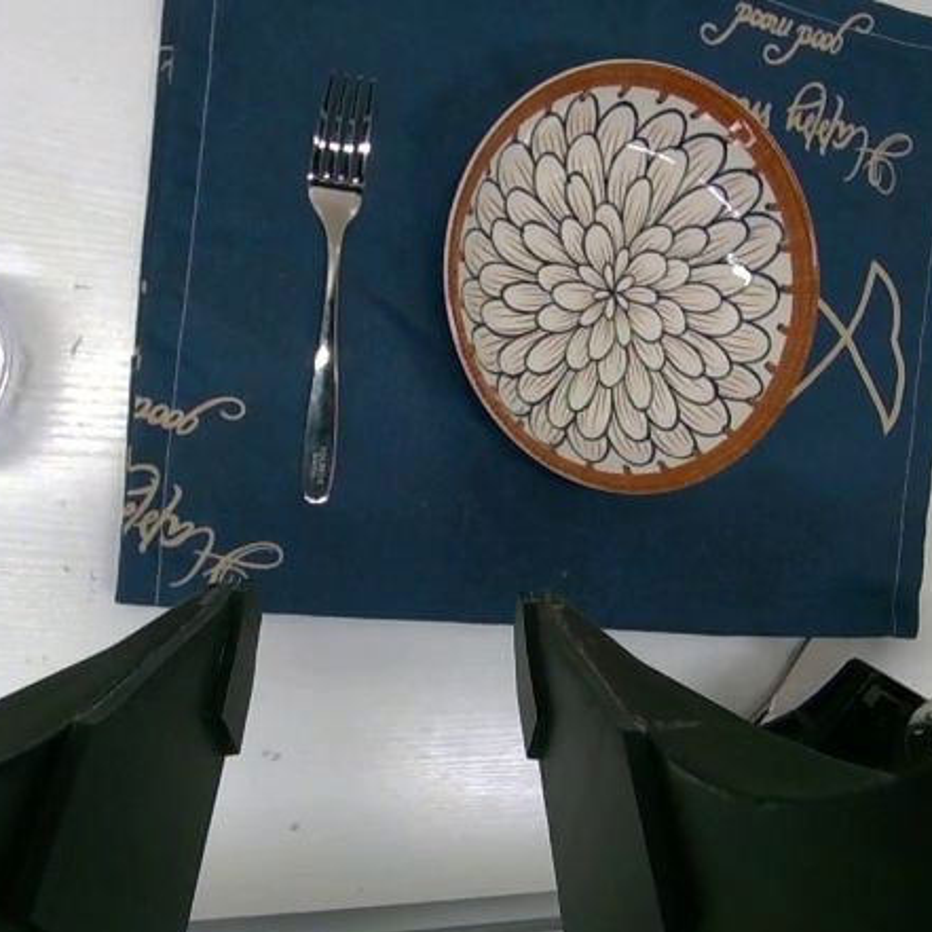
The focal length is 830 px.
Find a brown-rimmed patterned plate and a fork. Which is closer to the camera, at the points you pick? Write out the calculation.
Brown-rimmed patterned plate: at (632, 275), depth ≈ 43.1 cm
Fork: at (341, 146), depth ≈ 38.7 cm
Comparison: 38.7 < 43.1
Closer: fork
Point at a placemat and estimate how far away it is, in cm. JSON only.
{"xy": [444, 523], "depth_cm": 42.0}
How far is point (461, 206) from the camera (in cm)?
37.4
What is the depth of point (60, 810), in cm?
7.7
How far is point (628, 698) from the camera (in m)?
0.09
